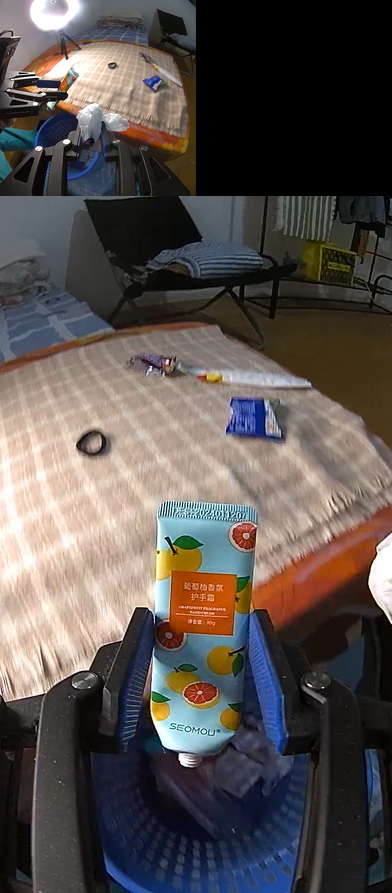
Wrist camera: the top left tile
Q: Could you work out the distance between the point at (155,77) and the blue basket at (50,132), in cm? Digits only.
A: 49.5
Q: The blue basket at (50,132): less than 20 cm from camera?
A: no
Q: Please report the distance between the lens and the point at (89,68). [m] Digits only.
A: 0.395
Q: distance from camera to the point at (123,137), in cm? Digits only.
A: 23.2
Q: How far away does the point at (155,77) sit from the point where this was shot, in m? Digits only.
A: 0.307
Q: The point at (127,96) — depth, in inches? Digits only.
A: 11.2
